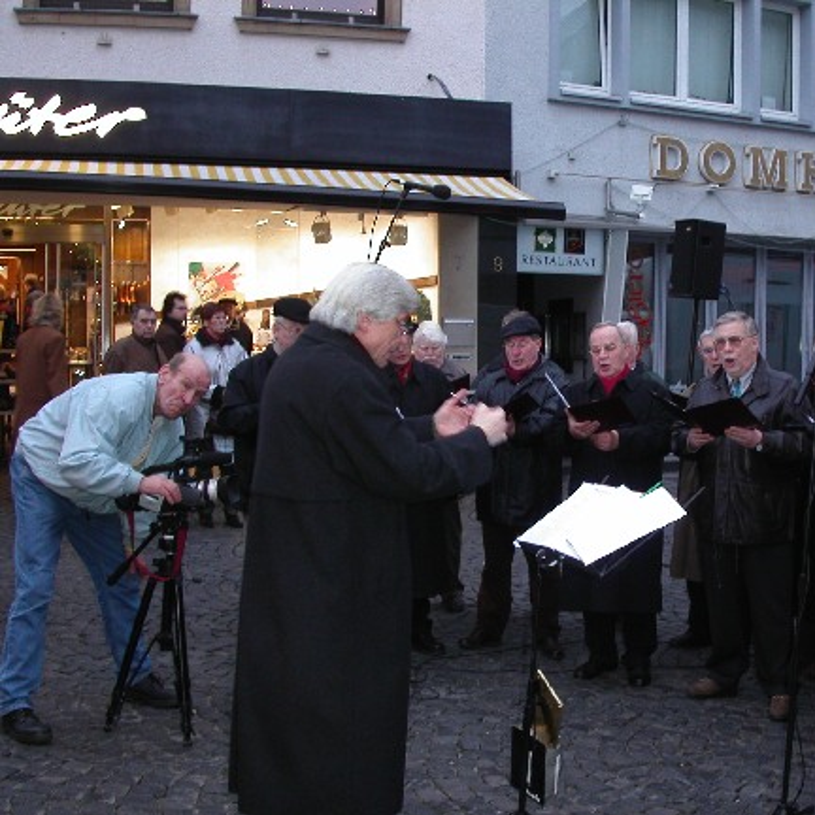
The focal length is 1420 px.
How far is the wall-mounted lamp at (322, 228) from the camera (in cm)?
1618.8
